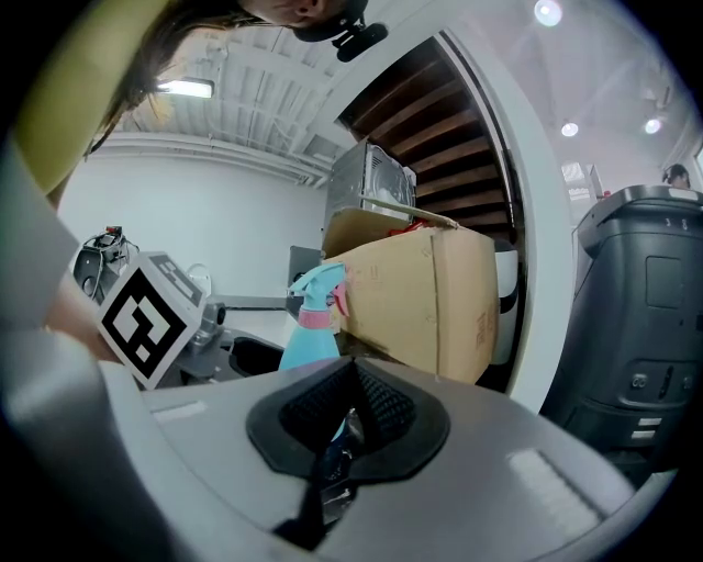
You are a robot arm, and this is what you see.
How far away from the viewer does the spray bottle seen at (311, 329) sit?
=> 0.153 m.
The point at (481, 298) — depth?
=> 0.347 m.
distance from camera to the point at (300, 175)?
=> 2.290 m.
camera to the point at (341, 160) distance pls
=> 1.158 m.
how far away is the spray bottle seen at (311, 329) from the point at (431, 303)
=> 0.216 m.
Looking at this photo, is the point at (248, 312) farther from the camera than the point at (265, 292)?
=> No.
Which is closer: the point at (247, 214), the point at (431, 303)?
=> The point at (431, 303).
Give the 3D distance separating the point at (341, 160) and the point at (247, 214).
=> 1.763 m.
